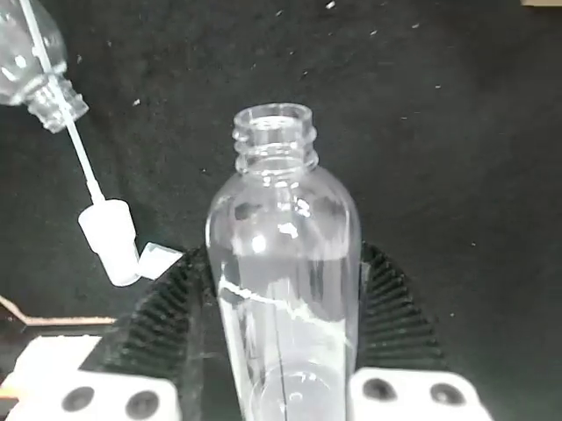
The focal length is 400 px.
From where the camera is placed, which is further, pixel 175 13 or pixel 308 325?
pixel 175 13

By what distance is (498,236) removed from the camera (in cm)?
20.5

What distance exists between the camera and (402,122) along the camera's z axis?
18.1 centimetres

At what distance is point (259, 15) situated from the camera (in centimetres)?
16.4

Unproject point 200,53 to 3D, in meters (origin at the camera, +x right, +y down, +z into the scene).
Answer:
(-0.032, -0.065, 0.171)

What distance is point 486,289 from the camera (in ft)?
0.719

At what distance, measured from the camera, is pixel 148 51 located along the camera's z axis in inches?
6.73

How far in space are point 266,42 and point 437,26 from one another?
0.070 metres

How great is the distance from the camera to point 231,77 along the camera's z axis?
17.5cm

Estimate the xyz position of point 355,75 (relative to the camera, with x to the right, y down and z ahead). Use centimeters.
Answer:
(3.4, -5.6, 17.3)

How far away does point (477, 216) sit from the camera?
0.200m

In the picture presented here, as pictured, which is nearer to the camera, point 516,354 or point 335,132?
point 335,132

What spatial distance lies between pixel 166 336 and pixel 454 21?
160mm

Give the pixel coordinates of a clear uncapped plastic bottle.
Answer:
(281,201)

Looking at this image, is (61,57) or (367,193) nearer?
(61,57)

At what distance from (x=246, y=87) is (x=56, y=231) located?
12.8 centimetres

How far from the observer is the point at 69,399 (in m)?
0.075

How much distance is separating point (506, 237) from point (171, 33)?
18.8cm
